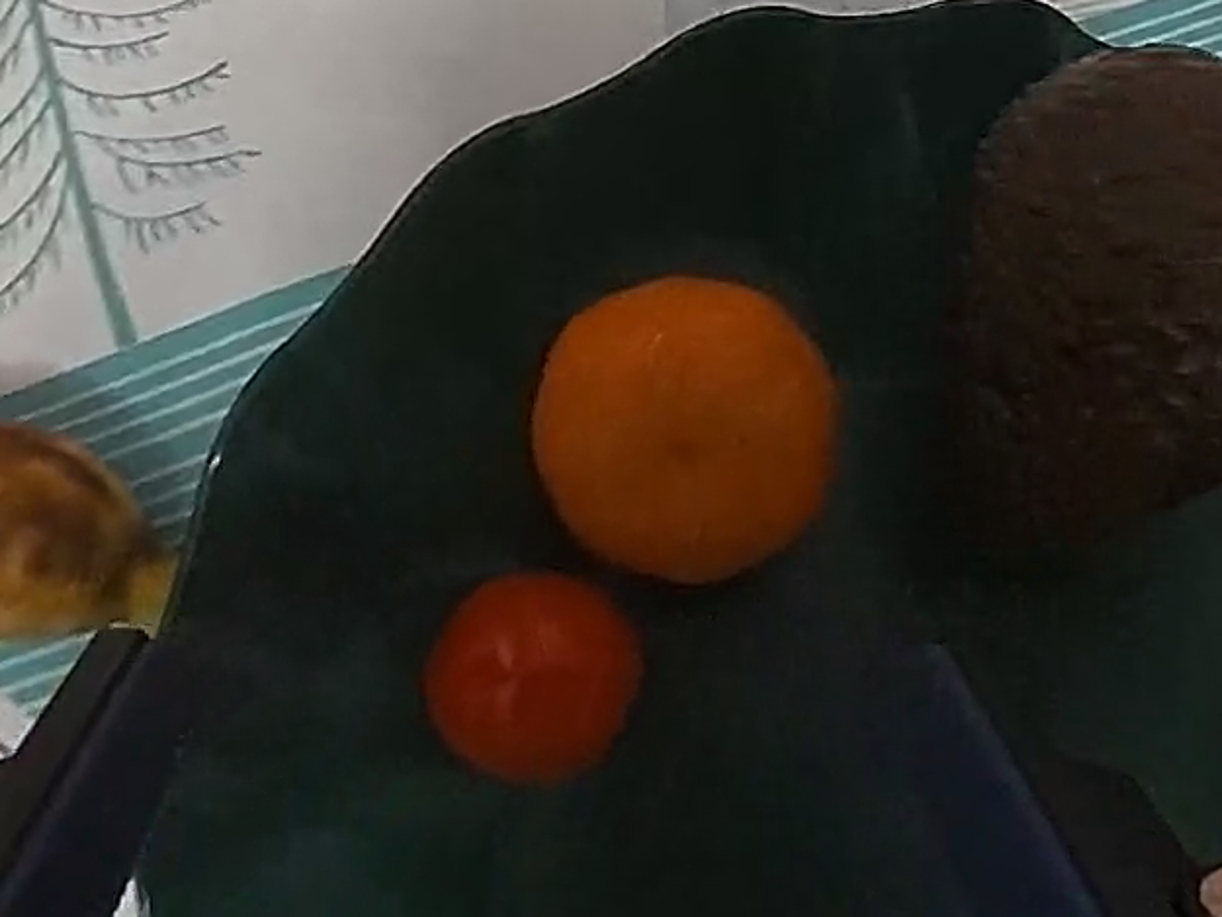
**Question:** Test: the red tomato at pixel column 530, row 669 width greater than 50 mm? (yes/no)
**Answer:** No

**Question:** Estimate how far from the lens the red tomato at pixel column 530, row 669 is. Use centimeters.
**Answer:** 14.2 cm

